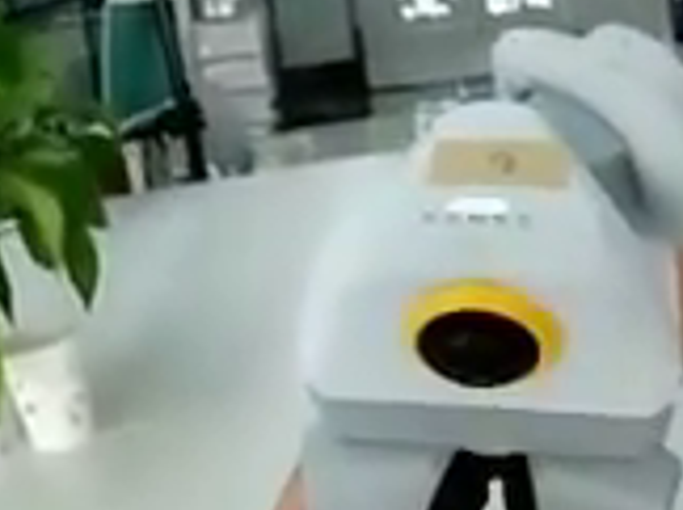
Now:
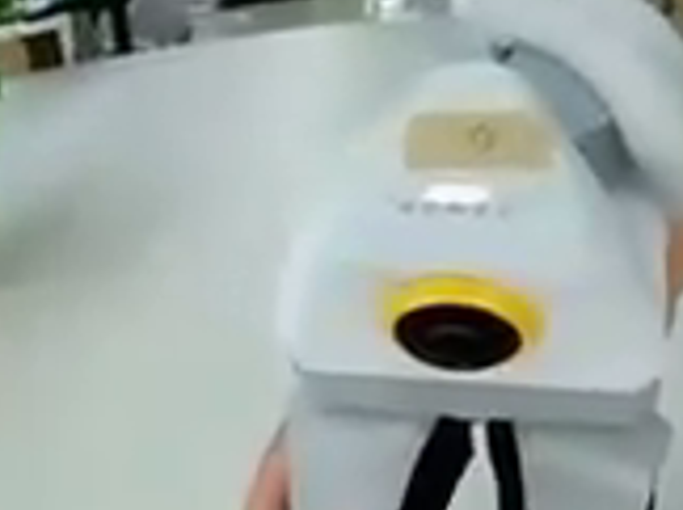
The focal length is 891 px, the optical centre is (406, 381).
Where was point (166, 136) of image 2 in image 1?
[257, 268]
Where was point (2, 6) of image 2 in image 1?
[112, 141]
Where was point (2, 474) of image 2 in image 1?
out of view
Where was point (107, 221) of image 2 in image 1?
[212, 355]
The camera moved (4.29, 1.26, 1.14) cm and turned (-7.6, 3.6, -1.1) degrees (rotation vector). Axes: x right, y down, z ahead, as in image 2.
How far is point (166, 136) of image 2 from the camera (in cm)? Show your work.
Match in image 1: (257, 268)
Lens distortion: too large to triangulate
Depth by eye ≈ 97.0 cm
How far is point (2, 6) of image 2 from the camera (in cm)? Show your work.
Match in image 1: (112, 141)
Lens distortion: too large to triangulate
Depth by eye ≈ 54.5 cm
